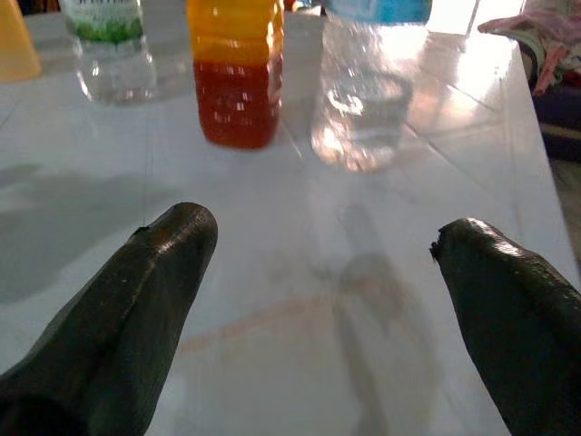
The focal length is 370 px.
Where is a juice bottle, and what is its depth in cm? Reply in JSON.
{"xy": [238, 76], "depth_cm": 23.0}
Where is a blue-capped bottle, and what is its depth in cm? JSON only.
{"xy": [368, 86], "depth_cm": 21.4}
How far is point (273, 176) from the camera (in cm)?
22.8
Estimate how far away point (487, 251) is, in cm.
8.0
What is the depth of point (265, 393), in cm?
12.4
